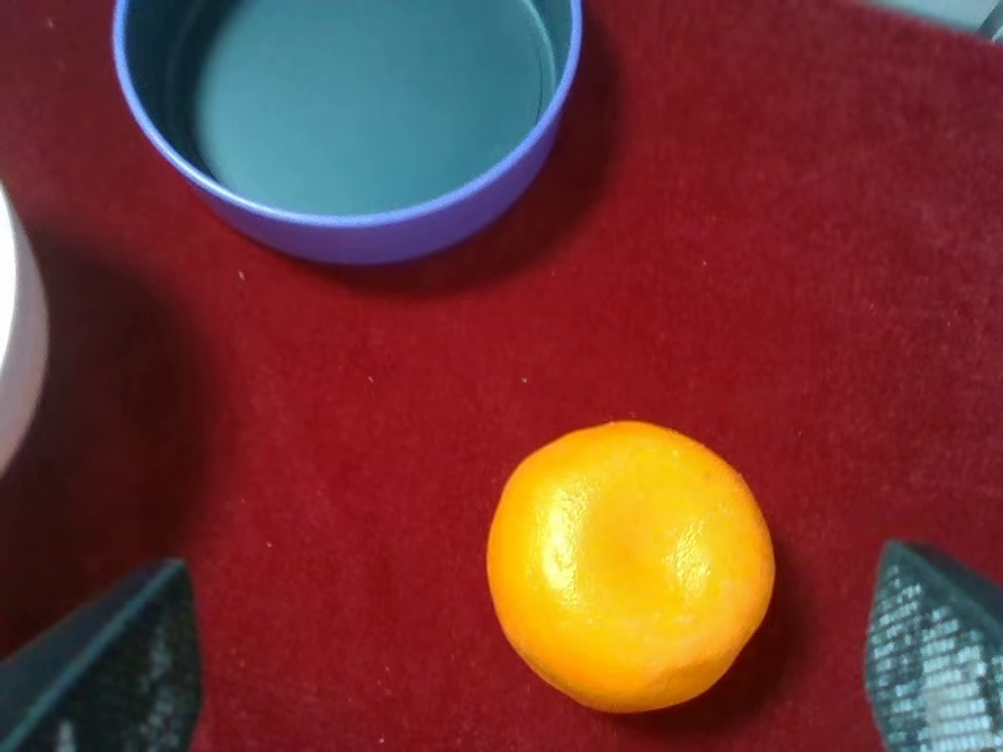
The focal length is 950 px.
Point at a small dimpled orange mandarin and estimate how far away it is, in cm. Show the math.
Pixel: (632, 549)
Edges: (509, 480), (742, 648)
Span in the image = √((742 − 509)² + (648 − 480)²) = 287 px
Actual span ≈ 7.0 cm
Depth = focal length × actual span / span in the image = 950 × 7.0 / 287 = 23.2 cm
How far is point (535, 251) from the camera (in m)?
0.313
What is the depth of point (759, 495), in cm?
29.1
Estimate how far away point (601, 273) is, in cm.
31.1
